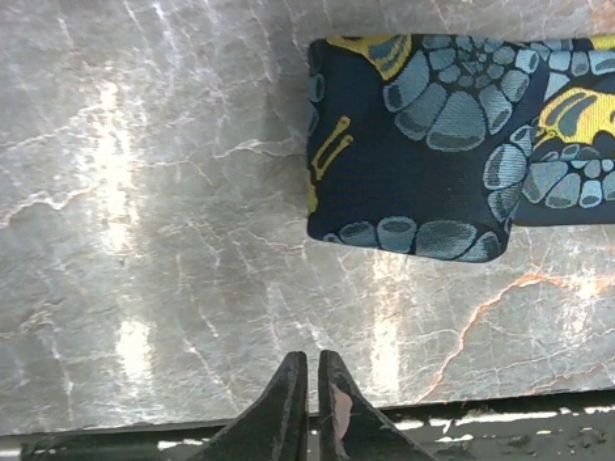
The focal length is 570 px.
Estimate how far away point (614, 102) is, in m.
0.18
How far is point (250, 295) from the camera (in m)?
0.19
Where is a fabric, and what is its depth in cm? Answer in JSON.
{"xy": [482, 135], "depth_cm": 12.3}
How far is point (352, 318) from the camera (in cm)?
20.0
